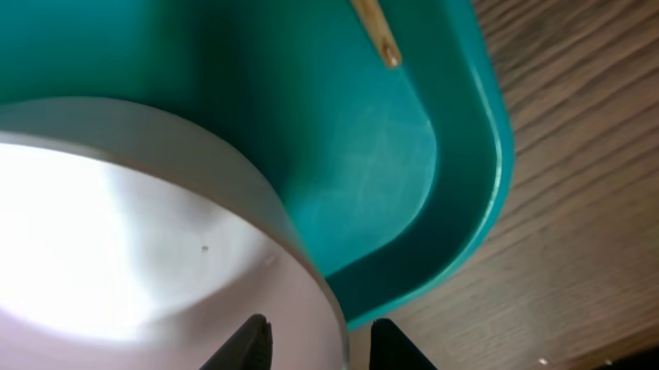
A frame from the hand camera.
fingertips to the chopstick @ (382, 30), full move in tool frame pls Right by 1.5 centimeters, up by 6.9 centimeters, forward by 2.6 centimeters
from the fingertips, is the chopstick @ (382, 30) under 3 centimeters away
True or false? False
